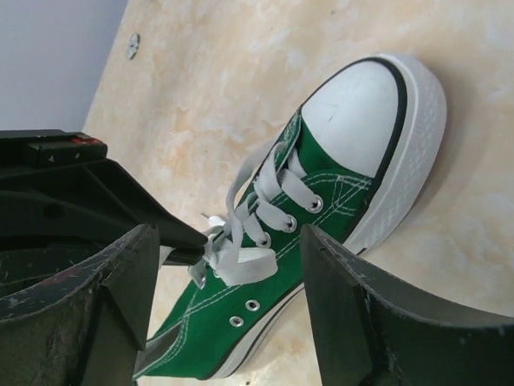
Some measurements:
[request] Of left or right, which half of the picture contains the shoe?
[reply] right
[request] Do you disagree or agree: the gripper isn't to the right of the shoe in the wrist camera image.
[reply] agree
